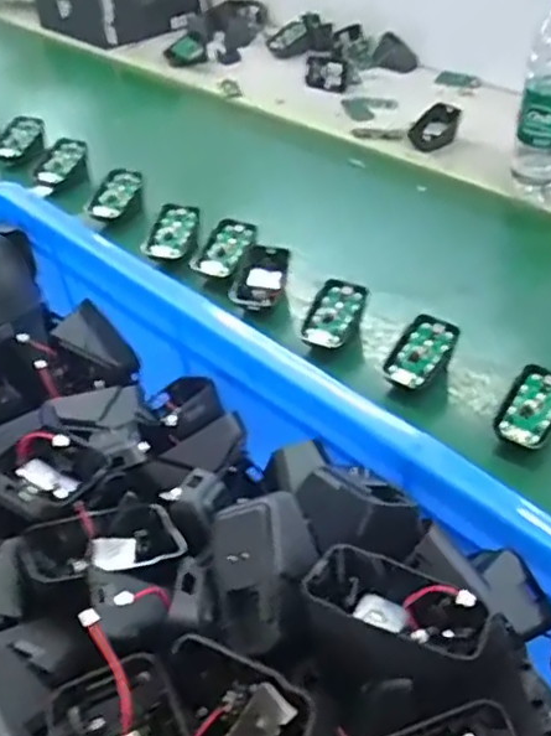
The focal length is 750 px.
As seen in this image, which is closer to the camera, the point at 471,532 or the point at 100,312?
the point at 471,532

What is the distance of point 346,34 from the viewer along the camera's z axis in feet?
4.130

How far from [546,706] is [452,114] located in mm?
791

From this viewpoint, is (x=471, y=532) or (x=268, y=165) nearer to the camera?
(x=471, y=532)

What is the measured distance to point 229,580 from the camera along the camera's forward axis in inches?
12.19

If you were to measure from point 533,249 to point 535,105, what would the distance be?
0.499 ft

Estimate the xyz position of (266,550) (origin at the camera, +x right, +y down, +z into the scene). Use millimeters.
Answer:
(-4, 76, 308)

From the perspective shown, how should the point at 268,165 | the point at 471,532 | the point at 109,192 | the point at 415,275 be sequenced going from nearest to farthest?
the point at 471,532, the point at 109,192, the point at 415,275, the point at 268,165

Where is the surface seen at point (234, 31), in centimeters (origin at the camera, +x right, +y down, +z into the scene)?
(-6.3, -53.0, 124.3)

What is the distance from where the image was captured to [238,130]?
3.680 ft

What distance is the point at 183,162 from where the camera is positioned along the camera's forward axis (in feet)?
4.067

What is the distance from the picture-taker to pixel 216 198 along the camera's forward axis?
122.6 centimetres

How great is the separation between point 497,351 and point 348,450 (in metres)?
0.592

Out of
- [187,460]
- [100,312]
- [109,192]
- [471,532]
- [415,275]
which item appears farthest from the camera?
[415,275]

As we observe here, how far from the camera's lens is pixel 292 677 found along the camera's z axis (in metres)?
0.293

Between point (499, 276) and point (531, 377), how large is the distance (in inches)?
13.35

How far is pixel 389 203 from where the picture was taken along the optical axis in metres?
0.945

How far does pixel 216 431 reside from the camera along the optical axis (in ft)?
1.437

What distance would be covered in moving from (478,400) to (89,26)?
2.899ft

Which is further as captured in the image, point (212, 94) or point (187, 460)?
point (212, 94)

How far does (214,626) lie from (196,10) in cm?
133.1

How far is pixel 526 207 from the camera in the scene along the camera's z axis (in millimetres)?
847

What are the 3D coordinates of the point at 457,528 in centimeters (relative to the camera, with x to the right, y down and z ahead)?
(8.9, 7.8, 36.0)
